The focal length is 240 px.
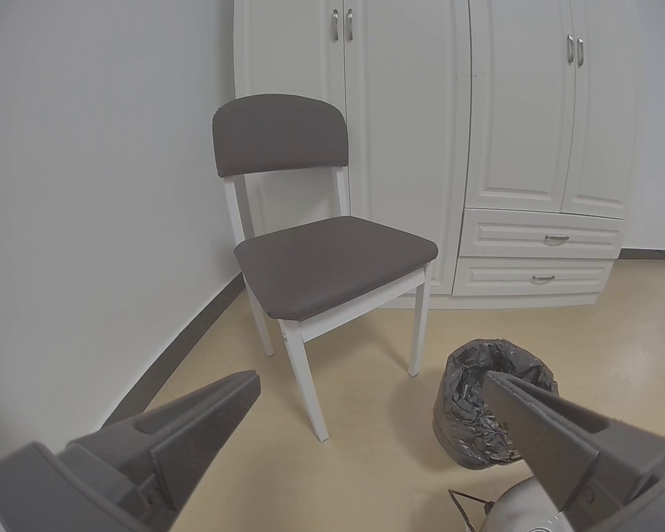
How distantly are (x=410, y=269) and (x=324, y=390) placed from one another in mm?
474

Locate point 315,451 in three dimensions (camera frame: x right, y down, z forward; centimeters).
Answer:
(-5.4, 46.1, 53.0)

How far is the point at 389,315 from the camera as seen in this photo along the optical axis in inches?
39.00

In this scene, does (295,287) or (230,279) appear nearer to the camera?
(295,287)

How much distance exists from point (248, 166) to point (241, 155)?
3.2 centimetres

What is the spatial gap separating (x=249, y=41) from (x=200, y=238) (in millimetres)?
764

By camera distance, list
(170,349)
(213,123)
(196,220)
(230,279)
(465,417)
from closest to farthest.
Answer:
1. (465,417)
2. (213,123)
3. (170,349)
4. (196,220)
5. (230,279)

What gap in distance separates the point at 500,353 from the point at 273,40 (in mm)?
1129

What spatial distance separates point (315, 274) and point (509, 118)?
0.779 m

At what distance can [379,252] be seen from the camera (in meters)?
0.493

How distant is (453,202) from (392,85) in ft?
1.428

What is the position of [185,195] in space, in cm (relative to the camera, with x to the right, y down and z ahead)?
(-56.7, -26.1, 85.1)

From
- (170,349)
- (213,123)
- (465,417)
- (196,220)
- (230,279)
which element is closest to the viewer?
(465,417)

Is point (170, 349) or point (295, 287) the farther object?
point (170, 349)

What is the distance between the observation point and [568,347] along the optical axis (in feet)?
2.070

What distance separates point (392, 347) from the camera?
0.822 m

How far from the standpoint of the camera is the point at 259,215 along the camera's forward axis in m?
0.935

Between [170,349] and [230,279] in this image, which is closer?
[170,349]

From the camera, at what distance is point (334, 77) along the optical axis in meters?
0.652

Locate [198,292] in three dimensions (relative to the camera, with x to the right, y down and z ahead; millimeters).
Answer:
(-551, 111, 951)

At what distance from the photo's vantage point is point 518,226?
2.354 feet

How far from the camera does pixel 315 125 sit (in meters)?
0.638

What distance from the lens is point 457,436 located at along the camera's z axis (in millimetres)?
340
